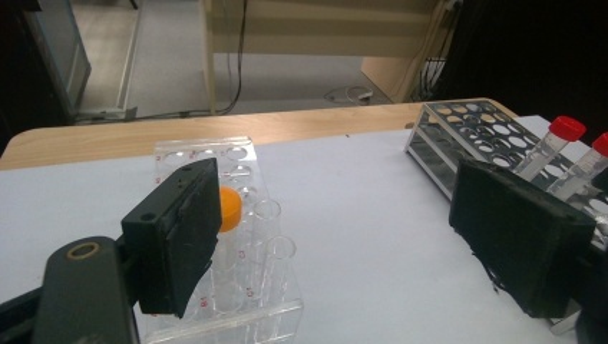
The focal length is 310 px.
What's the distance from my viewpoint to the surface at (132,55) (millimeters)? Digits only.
2065

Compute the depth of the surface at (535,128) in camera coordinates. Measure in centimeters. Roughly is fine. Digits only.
52

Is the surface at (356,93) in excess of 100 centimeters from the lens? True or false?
true

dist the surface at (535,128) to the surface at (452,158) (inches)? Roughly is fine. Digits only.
12

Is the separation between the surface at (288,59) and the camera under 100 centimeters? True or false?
false

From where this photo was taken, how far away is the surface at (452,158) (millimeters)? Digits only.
344

